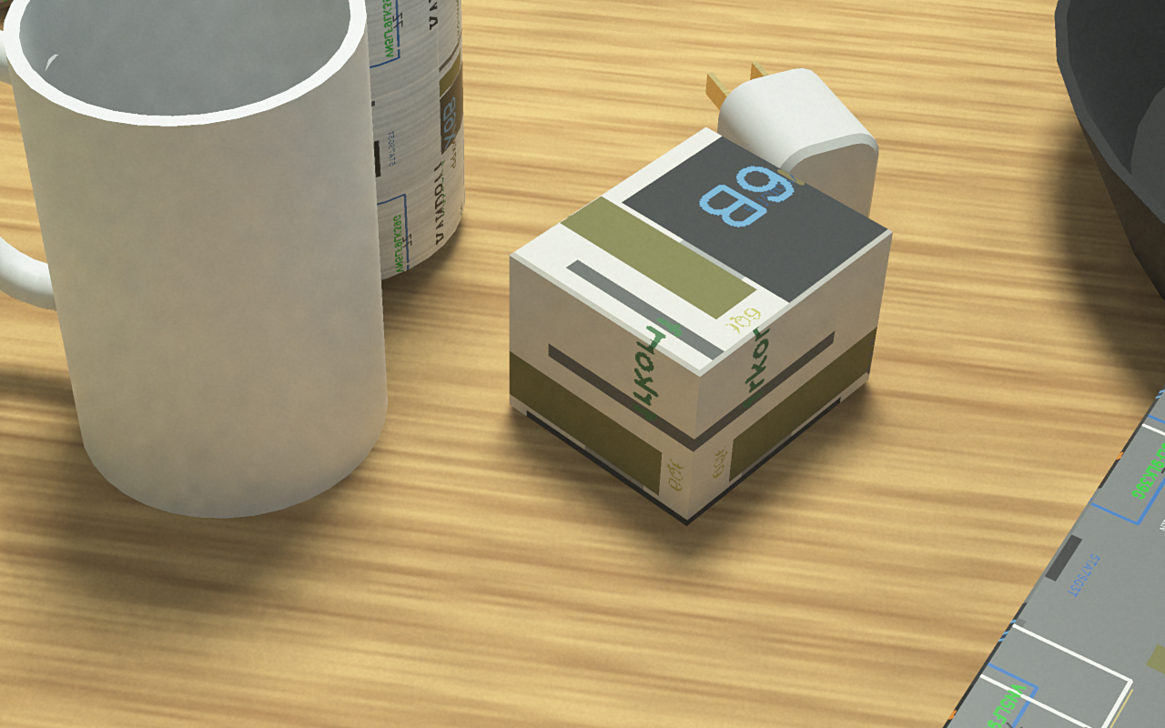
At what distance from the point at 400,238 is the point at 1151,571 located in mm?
202

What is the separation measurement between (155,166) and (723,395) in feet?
0.410

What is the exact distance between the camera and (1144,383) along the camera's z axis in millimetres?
484

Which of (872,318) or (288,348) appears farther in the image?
(872,318)

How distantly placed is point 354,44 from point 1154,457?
0.169 meters

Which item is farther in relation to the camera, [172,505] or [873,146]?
[873,146]

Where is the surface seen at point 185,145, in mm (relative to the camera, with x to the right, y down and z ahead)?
(-72, -40, 378)

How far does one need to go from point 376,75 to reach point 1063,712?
20.8cm

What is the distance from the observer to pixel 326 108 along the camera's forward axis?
1.279 ft

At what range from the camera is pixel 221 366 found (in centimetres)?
41.6

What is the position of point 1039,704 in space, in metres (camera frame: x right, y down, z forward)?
(0.075, 0.056, 0.341)

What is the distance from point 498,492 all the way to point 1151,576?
0.489 feet

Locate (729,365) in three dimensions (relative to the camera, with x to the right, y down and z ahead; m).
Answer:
(0.030, 0.000, 0.423)

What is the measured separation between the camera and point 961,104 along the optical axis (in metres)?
0.563

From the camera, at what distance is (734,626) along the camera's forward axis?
1.401 feet

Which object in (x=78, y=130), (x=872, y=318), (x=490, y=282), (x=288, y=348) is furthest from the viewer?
(x=490, y=282)

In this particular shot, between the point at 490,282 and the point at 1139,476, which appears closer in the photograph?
the point at 1139,476

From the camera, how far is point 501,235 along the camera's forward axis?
0.517 meters

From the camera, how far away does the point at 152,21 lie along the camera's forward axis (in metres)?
0.434

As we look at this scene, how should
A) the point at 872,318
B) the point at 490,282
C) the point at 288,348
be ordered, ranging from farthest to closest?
the point at 490,282, the point at 872,318, the point at 288,348

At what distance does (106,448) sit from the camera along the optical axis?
444mm

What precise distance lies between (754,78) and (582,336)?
12.1 centimetres

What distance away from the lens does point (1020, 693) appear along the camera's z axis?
342 millimetres
